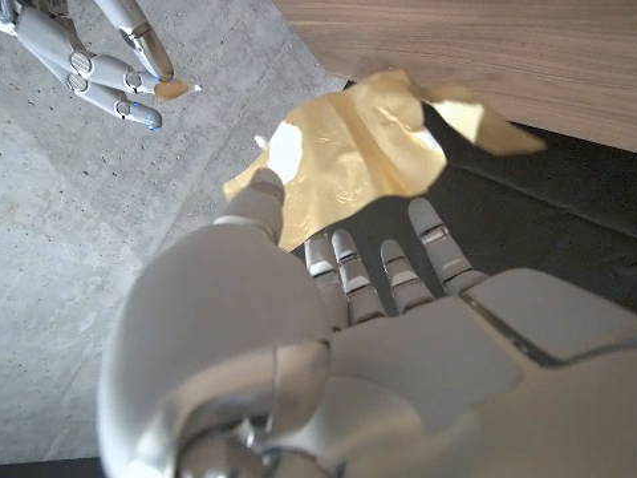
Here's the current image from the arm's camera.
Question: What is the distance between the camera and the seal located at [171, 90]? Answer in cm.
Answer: Around 24.3 cm

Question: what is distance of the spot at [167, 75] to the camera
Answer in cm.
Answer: Around 23.5 cm

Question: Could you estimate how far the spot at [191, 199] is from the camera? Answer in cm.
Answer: Around 90.6 cm

